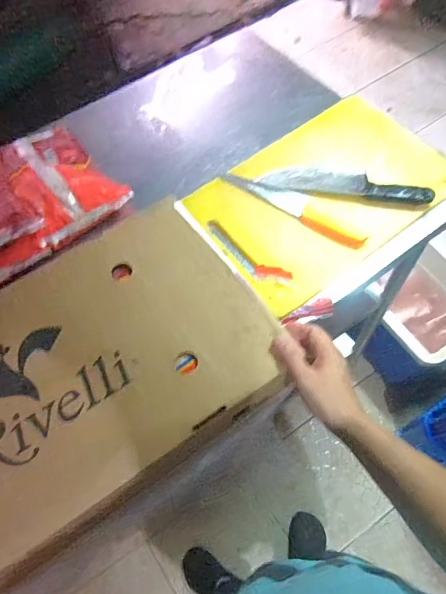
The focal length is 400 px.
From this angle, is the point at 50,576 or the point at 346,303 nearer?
the point at 346,303

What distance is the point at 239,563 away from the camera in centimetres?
122.9

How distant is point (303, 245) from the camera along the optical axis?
0.677 m

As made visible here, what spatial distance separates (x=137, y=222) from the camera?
614 mm

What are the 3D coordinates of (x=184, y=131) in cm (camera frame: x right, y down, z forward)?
(-8.4, -36.7, 95.4)

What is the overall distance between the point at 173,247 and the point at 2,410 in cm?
30.1

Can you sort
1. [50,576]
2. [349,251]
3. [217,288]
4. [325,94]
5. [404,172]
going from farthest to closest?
[50,576], [325,94], [404,172], [349,251], [217,288]

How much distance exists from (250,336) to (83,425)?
22.7 centimetres

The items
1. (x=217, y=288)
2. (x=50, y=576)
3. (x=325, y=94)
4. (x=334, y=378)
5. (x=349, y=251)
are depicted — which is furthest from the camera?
(x=50, y=576)

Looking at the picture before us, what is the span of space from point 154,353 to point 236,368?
4.15 inches

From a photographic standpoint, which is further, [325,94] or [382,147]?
[325,94]

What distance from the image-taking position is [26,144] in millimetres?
839

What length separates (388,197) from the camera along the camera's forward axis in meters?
0.709

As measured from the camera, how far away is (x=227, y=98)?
0.994m

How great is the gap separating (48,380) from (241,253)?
36.9 cm

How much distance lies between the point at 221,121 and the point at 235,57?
209mm

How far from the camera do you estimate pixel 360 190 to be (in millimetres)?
723

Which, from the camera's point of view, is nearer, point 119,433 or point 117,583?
point 119,433

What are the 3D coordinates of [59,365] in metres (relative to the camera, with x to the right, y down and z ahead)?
(-0.203, 0.088, 0.499)

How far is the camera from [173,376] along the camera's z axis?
48.8cm

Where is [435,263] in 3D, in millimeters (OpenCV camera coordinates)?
(738, -110, 1360)

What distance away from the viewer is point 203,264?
558 millimetres

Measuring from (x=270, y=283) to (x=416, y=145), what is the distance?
0.379m
